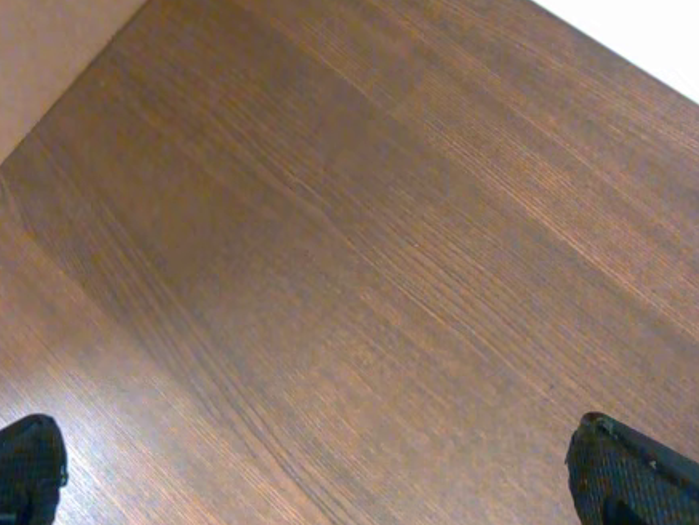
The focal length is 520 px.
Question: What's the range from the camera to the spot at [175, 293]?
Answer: approximately 42.2 cm

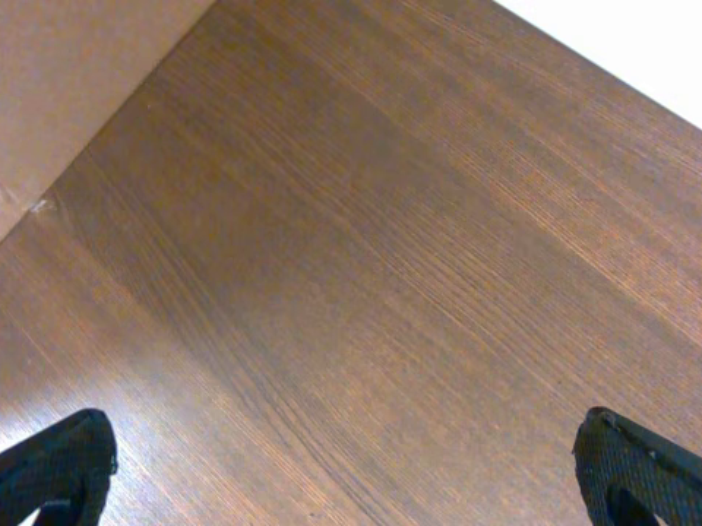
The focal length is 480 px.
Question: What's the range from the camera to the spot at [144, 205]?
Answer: approximately 45.8 cm

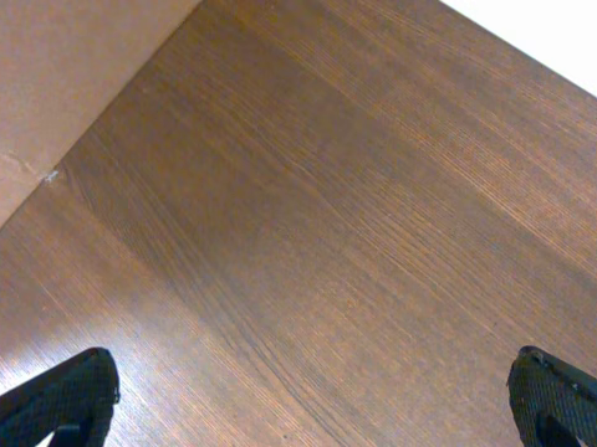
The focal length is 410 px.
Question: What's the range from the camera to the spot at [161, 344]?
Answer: approximately 42.4 cm

